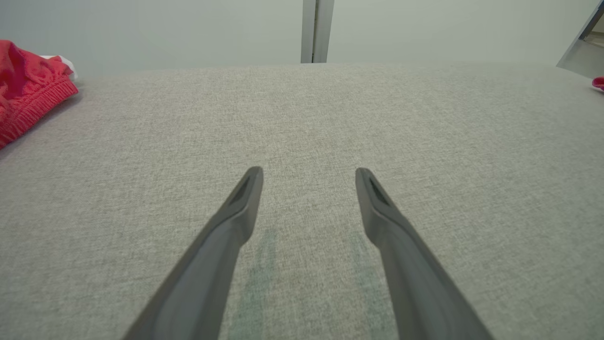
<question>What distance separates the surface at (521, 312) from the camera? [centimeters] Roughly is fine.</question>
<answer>11 cm.</answer>
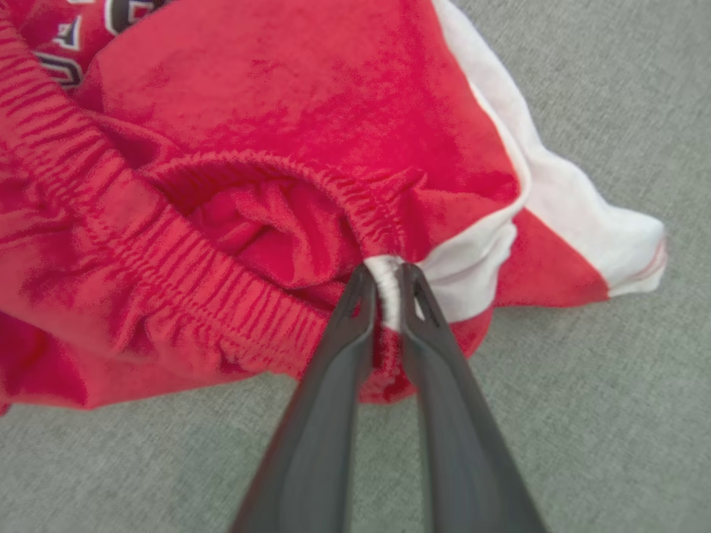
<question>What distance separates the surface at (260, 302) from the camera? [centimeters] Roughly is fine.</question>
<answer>10 cm.</answer>
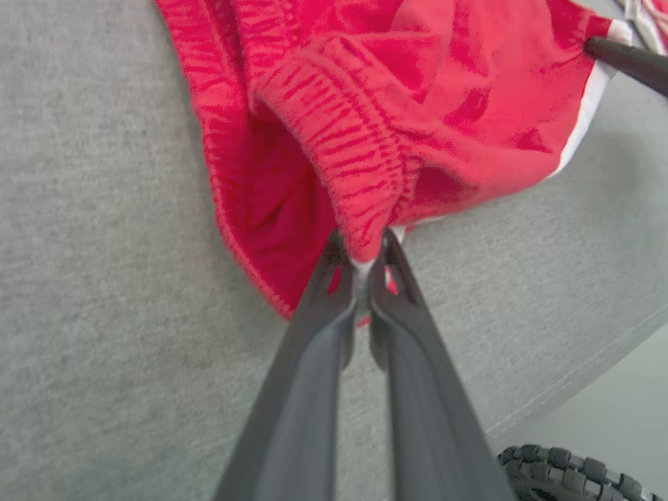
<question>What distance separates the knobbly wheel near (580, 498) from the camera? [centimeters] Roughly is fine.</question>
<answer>41 cm.</answer>
